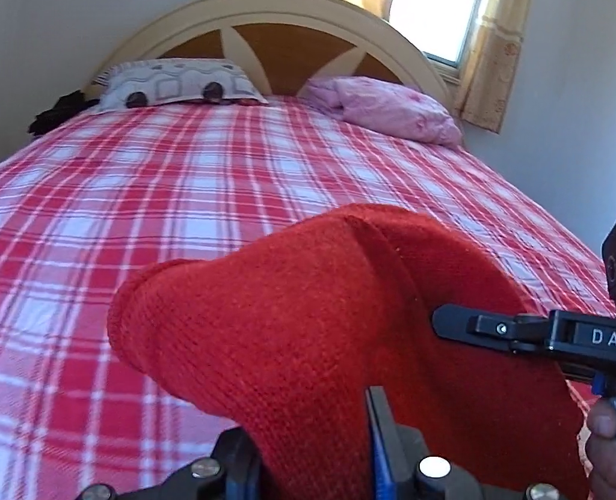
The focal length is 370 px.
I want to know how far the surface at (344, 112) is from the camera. about 1.26 meters
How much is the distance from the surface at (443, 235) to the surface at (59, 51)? about 1.99 meters
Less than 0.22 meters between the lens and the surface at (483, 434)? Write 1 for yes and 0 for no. 1
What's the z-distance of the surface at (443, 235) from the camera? about 0.18 meters
